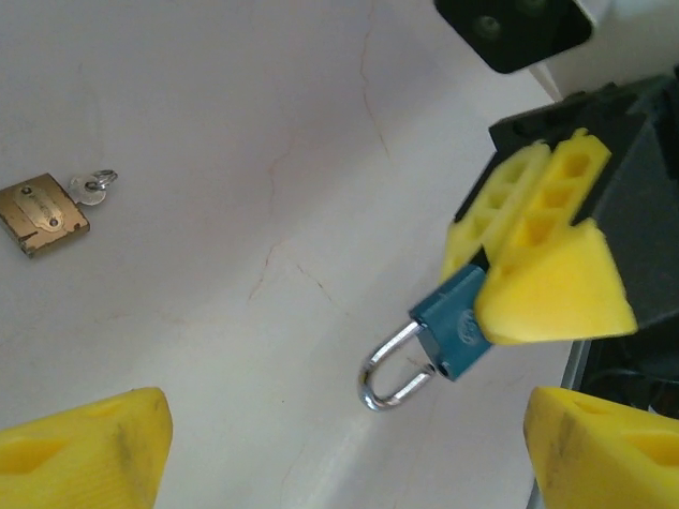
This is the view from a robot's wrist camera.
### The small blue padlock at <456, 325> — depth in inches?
4.6 in

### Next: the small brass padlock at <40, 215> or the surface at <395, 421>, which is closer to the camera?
the small brass padlock at <40, 215>

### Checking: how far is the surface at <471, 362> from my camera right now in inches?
4.7 in

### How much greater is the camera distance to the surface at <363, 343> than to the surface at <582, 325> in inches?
5.3 in

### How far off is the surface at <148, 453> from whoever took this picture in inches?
3.4 in

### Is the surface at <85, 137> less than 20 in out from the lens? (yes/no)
yes

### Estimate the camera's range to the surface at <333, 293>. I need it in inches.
9.8 in

